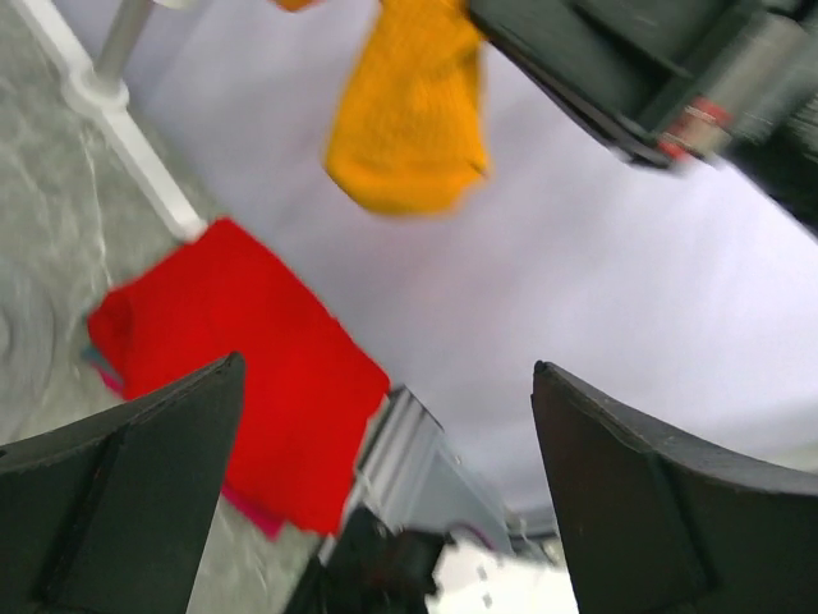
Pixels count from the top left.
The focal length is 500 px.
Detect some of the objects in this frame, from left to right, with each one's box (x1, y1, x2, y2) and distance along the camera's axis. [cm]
white metal stand: [13, 0, 207, 240], 50.9 cm
red cloth: [88, 219, 389, 533], 52.5 cm
pink cloth: [89, 361, 284, 541], 47.5 cm

